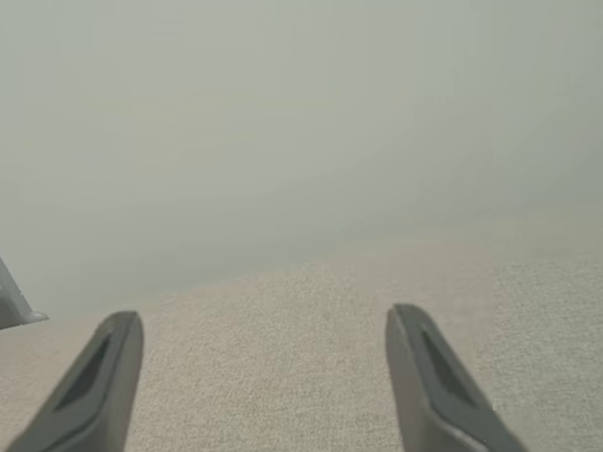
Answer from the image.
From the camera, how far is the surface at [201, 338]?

0.433 metres

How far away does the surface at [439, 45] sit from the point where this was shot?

0.713 metres

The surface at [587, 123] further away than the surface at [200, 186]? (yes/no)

No

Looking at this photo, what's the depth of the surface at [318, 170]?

0.799 metres

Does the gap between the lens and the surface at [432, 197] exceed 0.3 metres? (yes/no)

Yes

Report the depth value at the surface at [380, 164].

0.782 metres

